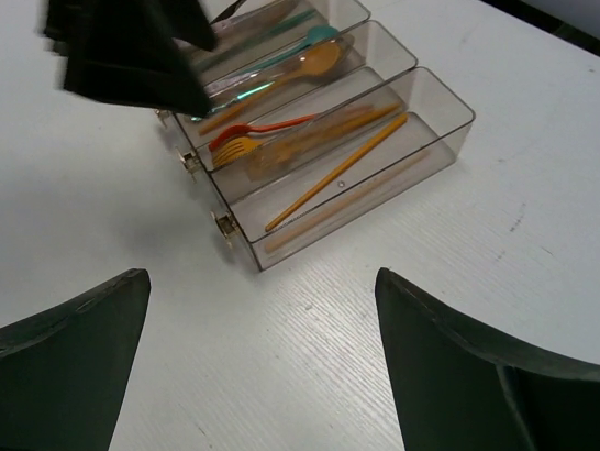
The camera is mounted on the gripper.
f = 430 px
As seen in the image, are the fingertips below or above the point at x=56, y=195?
below
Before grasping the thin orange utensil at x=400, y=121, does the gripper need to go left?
no
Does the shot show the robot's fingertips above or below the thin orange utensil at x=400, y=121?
below
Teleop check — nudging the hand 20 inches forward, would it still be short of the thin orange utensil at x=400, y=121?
no
